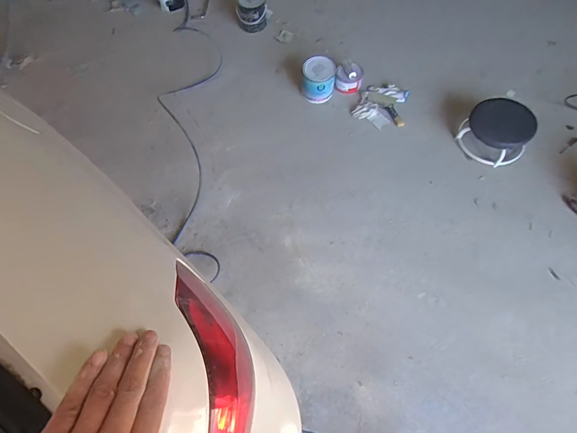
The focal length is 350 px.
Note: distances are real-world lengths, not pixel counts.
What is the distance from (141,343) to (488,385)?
128.8cm

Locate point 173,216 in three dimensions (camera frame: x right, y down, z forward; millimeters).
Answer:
(-484, -1, 1424)

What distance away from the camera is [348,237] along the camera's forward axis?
55.62 inches

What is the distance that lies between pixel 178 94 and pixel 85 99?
3.105ft

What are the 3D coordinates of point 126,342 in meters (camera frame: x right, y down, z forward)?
(-0.135, 0.106, 0.281)

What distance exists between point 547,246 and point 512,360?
470 millimetres

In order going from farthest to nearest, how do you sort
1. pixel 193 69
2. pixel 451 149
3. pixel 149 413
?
pixel 193 69, pixel 451 149, pixel 149 413

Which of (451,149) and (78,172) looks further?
(451,149)

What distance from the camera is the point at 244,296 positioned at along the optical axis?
130.4cm

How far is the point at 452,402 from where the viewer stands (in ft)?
3.814

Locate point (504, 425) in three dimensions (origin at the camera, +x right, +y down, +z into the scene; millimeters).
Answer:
(675, 657, 1153)

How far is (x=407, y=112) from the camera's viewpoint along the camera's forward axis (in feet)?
5.449

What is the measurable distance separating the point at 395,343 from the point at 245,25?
1737mm

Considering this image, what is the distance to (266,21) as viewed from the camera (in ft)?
6.315

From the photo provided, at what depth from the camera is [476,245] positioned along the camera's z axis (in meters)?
1.415

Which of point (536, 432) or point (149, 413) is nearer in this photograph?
point (149, 413)

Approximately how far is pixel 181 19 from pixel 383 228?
1.692m

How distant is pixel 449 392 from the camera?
46.43 inches

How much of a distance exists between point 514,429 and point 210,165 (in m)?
1.382

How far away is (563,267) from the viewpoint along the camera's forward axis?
137.4cm

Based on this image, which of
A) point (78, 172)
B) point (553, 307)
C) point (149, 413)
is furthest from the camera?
point (553, 307)

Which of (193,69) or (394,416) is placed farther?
(193,69)

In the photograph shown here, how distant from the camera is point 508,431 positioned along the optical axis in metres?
1.145
